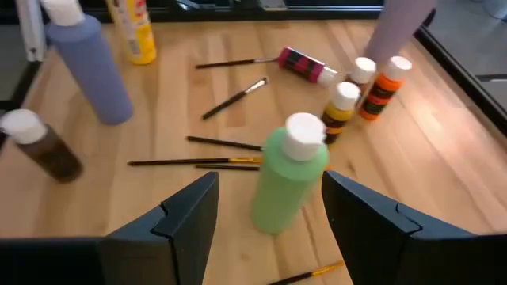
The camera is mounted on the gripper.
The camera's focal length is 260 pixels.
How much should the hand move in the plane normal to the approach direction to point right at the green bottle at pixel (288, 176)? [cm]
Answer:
The in-plane displacement from the gripper axis to the green bottle at pixel (288, 176) amounts to 1.5 cm to the right and 3.3 cm down.
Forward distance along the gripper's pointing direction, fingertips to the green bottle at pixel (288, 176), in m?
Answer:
0.067 m forward.
